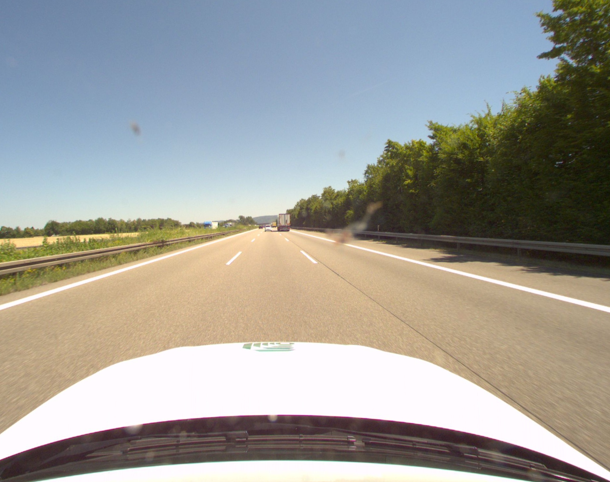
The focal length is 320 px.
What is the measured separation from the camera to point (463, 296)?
700cm

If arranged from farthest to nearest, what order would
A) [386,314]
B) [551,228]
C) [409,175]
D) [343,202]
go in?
[343,202]
[409,175]
[551,228]
[386,314]

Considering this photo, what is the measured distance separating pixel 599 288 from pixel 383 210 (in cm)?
2453

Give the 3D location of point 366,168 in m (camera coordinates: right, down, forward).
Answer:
(7.26, -8.98, 40.44)

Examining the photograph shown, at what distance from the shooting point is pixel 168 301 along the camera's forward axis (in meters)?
6.30

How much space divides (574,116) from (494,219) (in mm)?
5755

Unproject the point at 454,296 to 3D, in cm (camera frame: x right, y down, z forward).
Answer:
(295, 109, 700)

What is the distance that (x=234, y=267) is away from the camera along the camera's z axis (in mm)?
11554

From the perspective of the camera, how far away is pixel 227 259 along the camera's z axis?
46.5 ft

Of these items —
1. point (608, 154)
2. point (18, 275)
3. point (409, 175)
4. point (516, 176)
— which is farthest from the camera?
point (409, 175)

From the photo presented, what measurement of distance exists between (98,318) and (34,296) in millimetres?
3080

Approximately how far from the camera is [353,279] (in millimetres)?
9094

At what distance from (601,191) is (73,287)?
16.4 m

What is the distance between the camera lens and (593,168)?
12253mm

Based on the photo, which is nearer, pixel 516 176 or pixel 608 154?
pixel 608 154

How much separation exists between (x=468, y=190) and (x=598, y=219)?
7.96 metres

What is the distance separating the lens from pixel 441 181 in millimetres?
20848

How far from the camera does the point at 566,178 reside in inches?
519

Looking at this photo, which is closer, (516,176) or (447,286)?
(447,286)

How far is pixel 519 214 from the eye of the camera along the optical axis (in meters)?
15.6

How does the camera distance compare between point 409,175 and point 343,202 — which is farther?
point 343,202

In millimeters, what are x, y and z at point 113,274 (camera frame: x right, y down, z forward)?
(-6320, 1097, 9782)

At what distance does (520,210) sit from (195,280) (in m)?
14.3
